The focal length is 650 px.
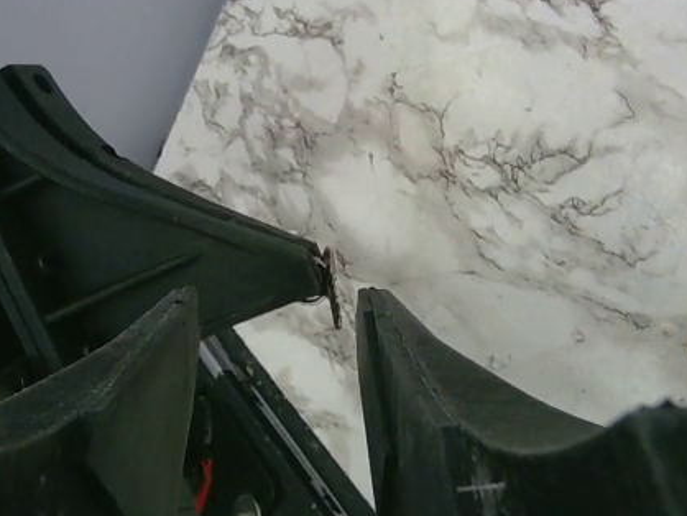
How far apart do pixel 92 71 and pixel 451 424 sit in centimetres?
60.8

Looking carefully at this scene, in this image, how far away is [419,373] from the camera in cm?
9.5

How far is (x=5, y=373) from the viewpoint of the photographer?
0.18 meters

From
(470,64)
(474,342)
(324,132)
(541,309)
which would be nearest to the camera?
(541,309)

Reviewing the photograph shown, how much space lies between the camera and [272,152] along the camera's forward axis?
1.615 feet

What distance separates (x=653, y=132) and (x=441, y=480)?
27.5 centimetres

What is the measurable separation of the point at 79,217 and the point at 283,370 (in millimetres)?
277

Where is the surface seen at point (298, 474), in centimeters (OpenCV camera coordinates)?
(-3.0, 13.8, 41.9)

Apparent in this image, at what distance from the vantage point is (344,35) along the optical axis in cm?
45.1

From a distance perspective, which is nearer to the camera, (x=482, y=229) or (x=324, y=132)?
(x=482, y=229)

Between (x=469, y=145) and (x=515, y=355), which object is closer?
(x=515, y=355)

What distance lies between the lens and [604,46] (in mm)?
315

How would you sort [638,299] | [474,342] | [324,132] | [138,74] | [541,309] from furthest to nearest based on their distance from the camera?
[138,74]
[324,132]
[474,342]
[541,309]
[638,299]

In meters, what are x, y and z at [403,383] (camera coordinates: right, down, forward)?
(0.008, 0.018, 0.092)

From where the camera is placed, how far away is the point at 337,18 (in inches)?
18.11

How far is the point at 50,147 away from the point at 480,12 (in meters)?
0.27

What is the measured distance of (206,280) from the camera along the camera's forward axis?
0.19 metres

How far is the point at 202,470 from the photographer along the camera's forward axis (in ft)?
1.56

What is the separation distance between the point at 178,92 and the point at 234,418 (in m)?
0.35

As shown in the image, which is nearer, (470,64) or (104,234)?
(104,234)

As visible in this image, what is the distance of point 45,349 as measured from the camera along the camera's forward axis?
18.1 centimetres

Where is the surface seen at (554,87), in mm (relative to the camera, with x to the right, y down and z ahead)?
(107, -87, 330)

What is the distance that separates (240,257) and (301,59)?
0.33 m
